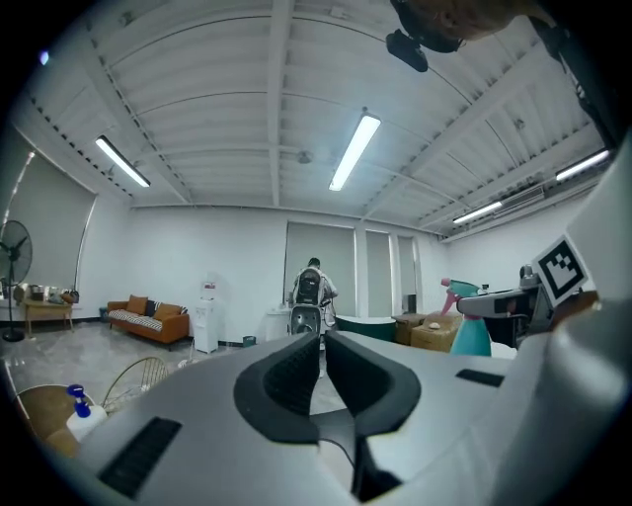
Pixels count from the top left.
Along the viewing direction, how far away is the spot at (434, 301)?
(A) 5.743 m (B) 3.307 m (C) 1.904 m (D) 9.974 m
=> B
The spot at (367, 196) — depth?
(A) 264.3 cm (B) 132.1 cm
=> A
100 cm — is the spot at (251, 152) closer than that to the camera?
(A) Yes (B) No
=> B
